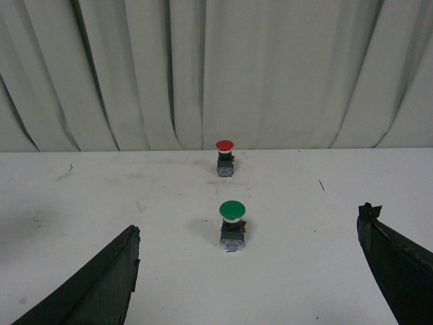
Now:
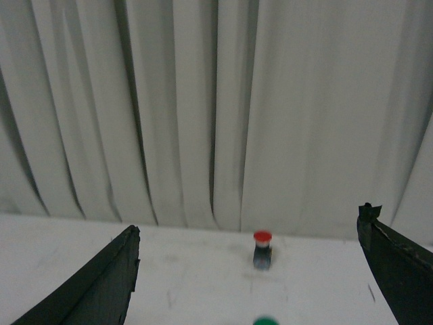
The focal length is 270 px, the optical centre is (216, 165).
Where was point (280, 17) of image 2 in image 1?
out of view
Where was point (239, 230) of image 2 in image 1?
[202, 147]
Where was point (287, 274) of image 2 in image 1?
[249, 178]
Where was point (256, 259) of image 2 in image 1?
[219, 168]
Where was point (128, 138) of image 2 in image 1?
[75, 53]
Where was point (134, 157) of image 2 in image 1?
[85, 75]
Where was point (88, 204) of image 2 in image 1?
[40, 134]
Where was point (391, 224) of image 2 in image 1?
[339, 129]
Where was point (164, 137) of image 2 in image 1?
[116, 50]
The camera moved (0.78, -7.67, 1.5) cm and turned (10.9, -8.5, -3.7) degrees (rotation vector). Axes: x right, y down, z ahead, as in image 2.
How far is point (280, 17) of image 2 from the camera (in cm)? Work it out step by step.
In image 1: out of view, so can't triangulate
Estimated depth ≈ 48.3 cm
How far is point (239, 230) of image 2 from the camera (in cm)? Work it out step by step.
In image 1: (202, 147)
Lens distortion: small
Without the rotation = (202, 147) rotated by (-10.9, 8.5, 3.7) degrees = (242, 199)
Disparity in y = 199 - 230 = -31 px
Pixels from centre = 199 - 165 = 34 px
Depth = (focal length · move down - pixels from centre · move ahead) / disparity = (270 · (-7.67) - 34 · 1.5) / (-31) = (-2070.9 - 51) / (-31) = -2121.9 / (-31) = 68.4 cm
